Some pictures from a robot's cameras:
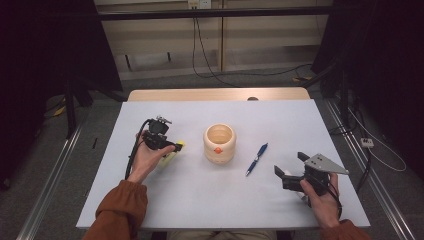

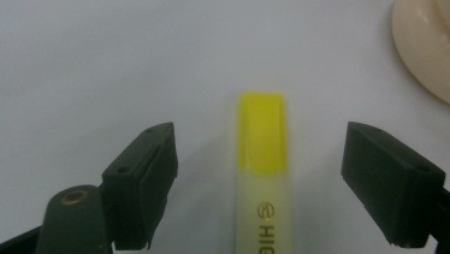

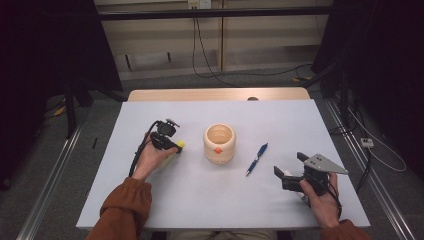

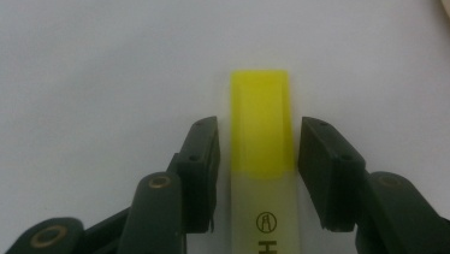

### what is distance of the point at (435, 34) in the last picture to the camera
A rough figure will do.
About 12 centimeters.

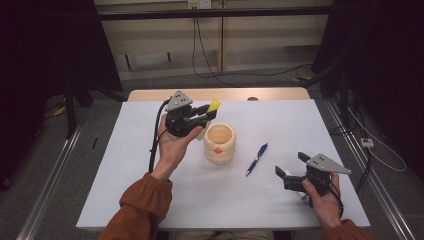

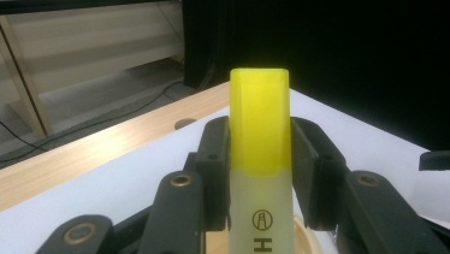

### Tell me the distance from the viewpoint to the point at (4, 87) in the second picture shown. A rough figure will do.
About 14 centimeters.

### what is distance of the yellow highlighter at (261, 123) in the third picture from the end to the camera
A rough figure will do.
About 10 centimeters.

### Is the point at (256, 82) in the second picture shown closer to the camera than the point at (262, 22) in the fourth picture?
No.

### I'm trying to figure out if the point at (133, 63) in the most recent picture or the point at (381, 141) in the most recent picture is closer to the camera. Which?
The point at (381, 141) in the most recent picture.

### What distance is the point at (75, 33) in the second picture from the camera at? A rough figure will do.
About 15 centimeters.

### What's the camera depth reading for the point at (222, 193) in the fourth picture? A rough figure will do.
About 11 centimeters.

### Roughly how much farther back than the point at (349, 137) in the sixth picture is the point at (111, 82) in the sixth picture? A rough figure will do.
About 145 centimeters.

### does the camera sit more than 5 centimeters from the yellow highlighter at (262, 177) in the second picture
Yes.

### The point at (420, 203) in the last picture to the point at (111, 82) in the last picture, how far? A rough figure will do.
About 195 centimeters.

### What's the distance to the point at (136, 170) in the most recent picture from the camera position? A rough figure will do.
About 36 centimeters.

